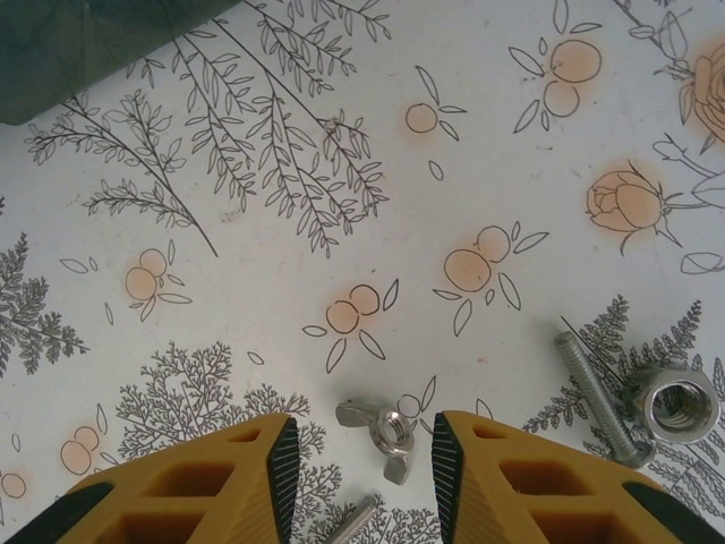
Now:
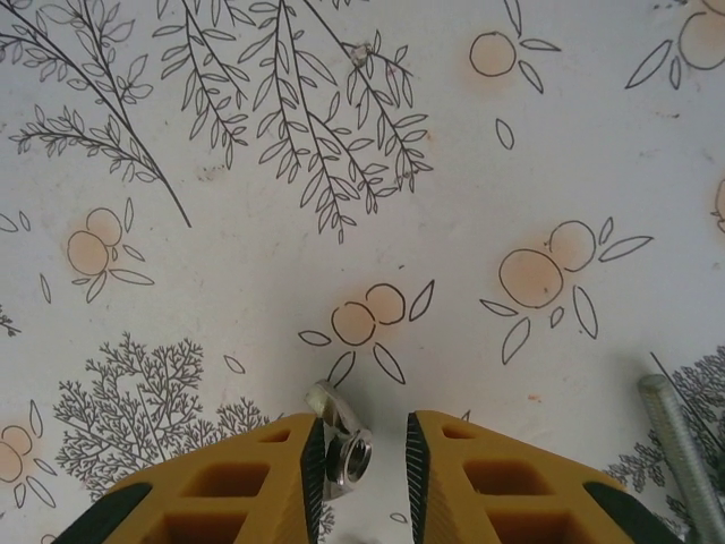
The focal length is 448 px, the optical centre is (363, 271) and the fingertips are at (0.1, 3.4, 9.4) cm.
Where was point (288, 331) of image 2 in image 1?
[294, 328]
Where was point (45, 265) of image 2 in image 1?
[109, 296]
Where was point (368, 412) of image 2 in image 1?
[360, 385]
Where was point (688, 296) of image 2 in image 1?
[580, 272]
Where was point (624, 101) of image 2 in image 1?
[514, 141]
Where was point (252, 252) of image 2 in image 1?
[263, 271]
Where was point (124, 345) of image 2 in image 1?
[170, 351]
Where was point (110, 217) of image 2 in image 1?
[157, 254]
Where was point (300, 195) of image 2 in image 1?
[296, 226]
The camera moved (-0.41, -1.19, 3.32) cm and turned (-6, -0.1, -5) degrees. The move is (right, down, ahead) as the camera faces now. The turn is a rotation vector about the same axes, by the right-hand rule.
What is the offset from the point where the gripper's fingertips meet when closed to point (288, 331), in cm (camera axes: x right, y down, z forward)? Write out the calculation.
In image 1: (294, 328)
Lens distortion: small
Corrected for the turn = (294, 328) rotated by (6, 0.1, 5) degrees = (293, 275)
Shift in y = 275 − 331 = -56 px
Pixels from centre = 275 − 271 = 4 px
Depth = (focal length × move down − pixels from centre × move ahead) / shift = (448 × (-1.19) − 4 × 3.32) / (-56) = (-533.12 − 13.28) / (-56) = -546.4 / (-56) = 9.8 cm
Right of the camera = (x − centre x) × depth / focal length = (288 − 363) × 9.8 / 448 = -1.6 cm
Down from the camera = (y − centre y) × depth / focal length = (331 − 271) × 9.8 / 448 = 1.3 cm
From the fingertips = (right, down, depth) − fingertips = (-1.6, 1.3, 9.8) − (0.1, 3.4, 9.4) = (-1.7, -2.1, 0.4) cm
Between the fingers? maybe
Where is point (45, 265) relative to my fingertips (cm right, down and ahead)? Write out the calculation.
In image 1: (109, 296)
Lens distortion: small
Corrected for the turn = (109, 296) rotated by (6, 0.1, 5) degrees = (110, 227)
Shift in x = 110 − 45 = 65 px
Pixels from centre = 110 − 363 = -253 px
Depth = (focal length × move right − pixels from centre × move ahead) / shift = (448 × (-0.41) − (-253) × 3.32) / 65 = (-183.68 − (-839.96)) / 65 = 656.28 / 65 = 10.1 cm
Right of the camera = (x − centre x) × depth / focal length = (45 − 363) × 10.1 / 448 = -7.2 cm
Down from the camera = (y − centre y) × depth / focal length = (265 − 271) × 10.1 / 448 = -0.1 cm
From the fingertips = (right, down, depth) − fingertips = (-7.2, -0.1, 10.1) − (0.1, 3.4, 9.4) = (-7.3, -3.5, 0.7) cm
Between the fingers? no
